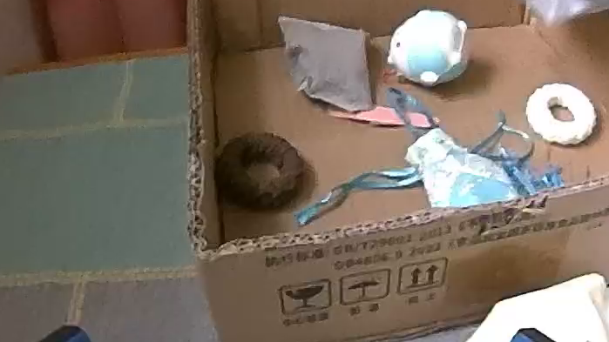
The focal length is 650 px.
Scanning the photo from its right edge to its left, does the centre come before or after the pale blue plush ball located at (429, 49)? -> after
If you numbered the pale blue plush ball located at (429, 49) and the grey pouch located at (329, 62) from left to right, which would get number 1: the grey pouch located at (329, 62) or the pale blue plush ball located at (429, 49)? -> the grey pouch
Would the test x > width / 2 evaluate to true for the blue tasselled sachet located at (460, 179)? -> yes
Which half of the frame is the better place to drop a tool that must not touch the blue tasselled sachet located at (460, 179), left or right? -> left
